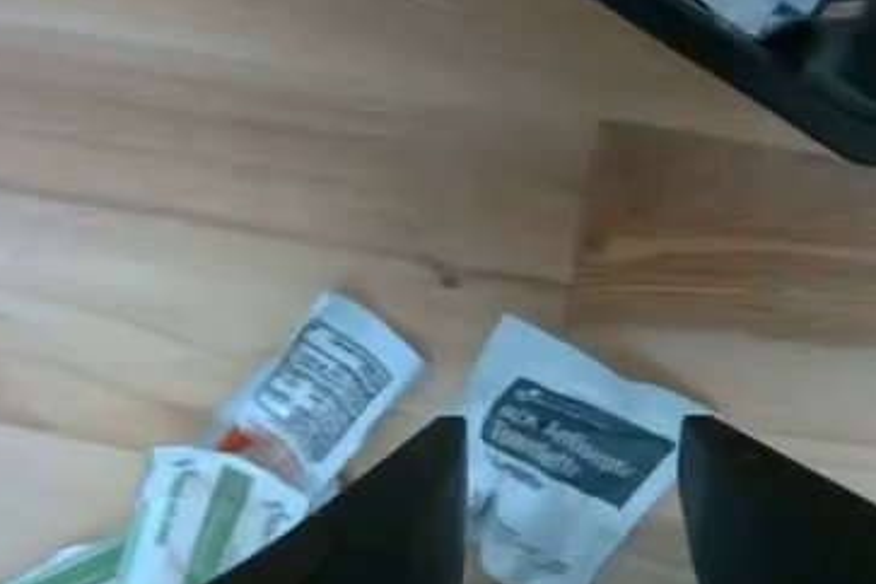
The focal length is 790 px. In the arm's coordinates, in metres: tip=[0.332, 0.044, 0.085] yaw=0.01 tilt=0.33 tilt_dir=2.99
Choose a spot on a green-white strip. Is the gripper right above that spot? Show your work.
Green-white strip: pixel (189, 520)
Going straight down, the gripper lands at: (640, 347)
Gap right in the image ≈ -0.090 m
Gap up in the image ≈ -0.039 m
Image right, in the arm's axes = (cos(yaw), sin(yaw)) = (cos(0.01), sin(0.01)) = (1.000, 0.010)
Image up, in the arm's axes = (-sin(yaw), cos(yaw)) = (-0.010, 1.000)
Move = gap right × image right + gap up × image up = -0.090 × (1.000, 0.010) + (-0.039) × (-0.010, 1.000) = (-0.090, -0.040) m
Goal = tip + move = (0.332, 0.044) + (-0.090, -0.040) = (0.242, 0.004) m
Length of the move = √((-0.090)² + (-0.040)²) = 0.098 m
Lined up (within 0.02 m)? 0.098 ≥ 0.02, so no
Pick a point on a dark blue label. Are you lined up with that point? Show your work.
Dark blue label: pixel (563, 440)
Going straight down, the gripper lands at: (640, 347)
Gap right in the image ≈ -0.014 m
Gap up in the image ≈ -0.020 m
Image right, in the arm's axes = (cos(yaw), sin(yaw)) = (cos(0.01), sin(0.01)) = (1.000, 0.010)
Image up, in the arm's axes = (-sin(yaw), cos(yaw)) = (-0.010, 1.000)
Move = gap right × image right + gap up × image up = -0.014 × (1.000, 0.010) + (-0.020) × (-0.010, 1.000) = (-0.014, -0.020) m
Goal = tip + move = (0.332, 0.044) + (-0.014, -0.020) = (0.318, 0.024) m
Length of the move = √((-0.014)² + (-0.020)²) = 0.024 m
Lined up (within 0.02 m)? 0.024 ≥ 0.02, so no
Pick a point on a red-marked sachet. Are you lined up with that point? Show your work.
Red-marked sachet: pixel (310, 387)
Going straight down, the gripper lands at: (640, 347)
Gap right in the image ≈ -0.066 m
Gap up in the image ≈ -0.010 m
Image right, in the arm's axes = (cos(yaw), sin(yaw)) = (cos(0.01), sin(0.01)) = (1.000, 0.010)
Image up, in the arm's axes = (-sin(yaw), cos(yaw)) = (-0.010, 1.000)
Move = gap right × image right + gap up × image up = -0.066 × (1.000, 0.010) + (-0.010) × (-0.010, 1.000) = (-0.066, -0.011) m
Goal = tip + move = (0.332, 0.044) + (-0.066, -0.011) = (0.266, 0.033) m
Length of the move = √((-0.066)² + (-0.011)²) = 0.067 m
Lined up (within 0.02 m)? 0.067 ≥ 0.02, so no
